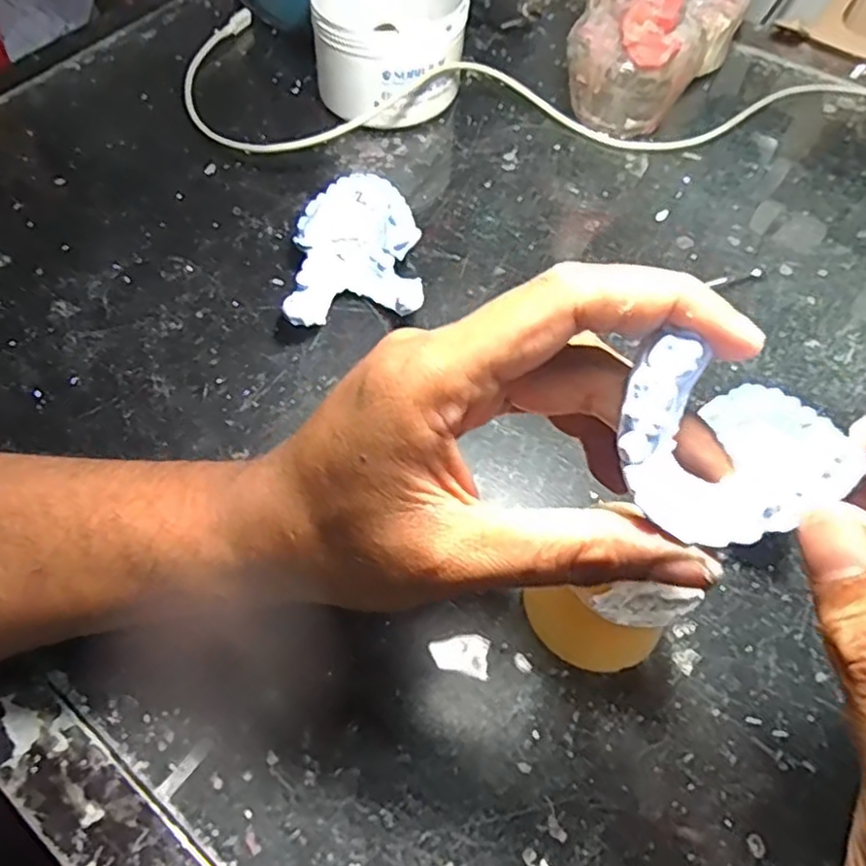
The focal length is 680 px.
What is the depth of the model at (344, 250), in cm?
35.6
